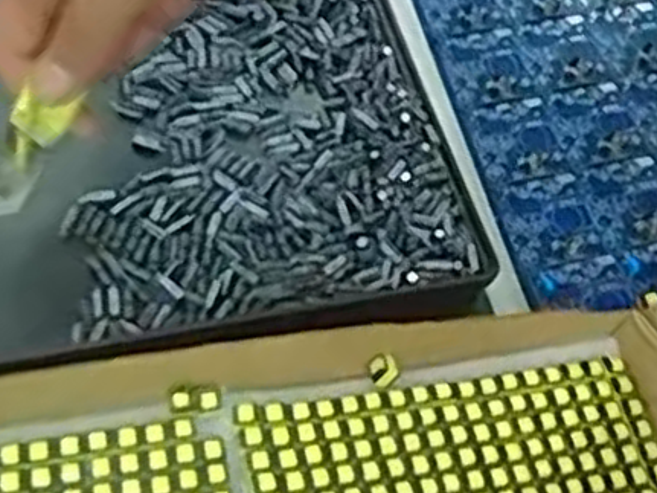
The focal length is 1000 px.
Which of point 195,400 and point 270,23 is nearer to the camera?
point 195,400

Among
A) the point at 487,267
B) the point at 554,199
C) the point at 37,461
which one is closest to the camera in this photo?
the point at 37,461

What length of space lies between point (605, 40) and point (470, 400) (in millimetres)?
240

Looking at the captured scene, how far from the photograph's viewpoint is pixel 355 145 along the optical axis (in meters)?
0.455

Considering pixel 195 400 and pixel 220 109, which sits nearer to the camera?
pixel 195 400

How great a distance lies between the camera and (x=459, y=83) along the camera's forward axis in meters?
0.517

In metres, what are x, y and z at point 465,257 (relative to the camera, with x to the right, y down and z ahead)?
(0.060, 0.004, 0.428)

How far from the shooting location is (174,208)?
43.1 cm

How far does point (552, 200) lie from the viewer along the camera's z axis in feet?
1.570

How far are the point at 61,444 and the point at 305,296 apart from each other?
11.0 centimetres

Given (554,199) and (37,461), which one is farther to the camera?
(554,199)

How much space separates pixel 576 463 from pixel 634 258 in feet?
0.391

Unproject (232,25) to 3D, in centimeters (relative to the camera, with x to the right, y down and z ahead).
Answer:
(-4.6, -10.8, 49.1)

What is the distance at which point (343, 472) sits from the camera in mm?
363

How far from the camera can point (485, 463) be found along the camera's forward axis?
0.377m

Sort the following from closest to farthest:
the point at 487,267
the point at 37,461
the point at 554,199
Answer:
the point at 37,461 < the point at 487,267 < the point at 554,199

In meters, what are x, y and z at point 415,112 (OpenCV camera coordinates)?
(0.041, -0.062, 0.458)

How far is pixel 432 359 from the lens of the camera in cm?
39.8

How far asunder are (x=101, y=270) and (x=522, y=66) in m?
0.243

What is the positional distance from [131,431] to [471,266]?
15.3 cm

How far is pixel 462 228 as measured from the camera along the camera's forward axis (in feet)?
1.416

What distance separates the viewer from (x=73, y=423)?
365 mm

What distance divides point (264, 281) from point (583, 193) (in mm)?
167
